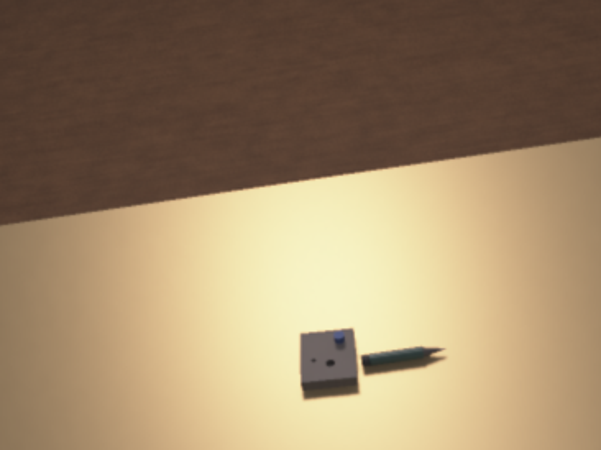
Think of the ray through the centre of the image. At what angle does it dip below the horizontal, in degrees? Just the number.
40
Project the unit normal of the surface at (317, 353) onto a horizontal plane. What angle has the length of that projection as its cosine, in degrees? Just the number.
89
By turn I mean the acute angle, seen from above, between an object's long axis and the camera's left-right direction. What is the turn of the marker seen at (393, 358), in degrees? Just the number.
4
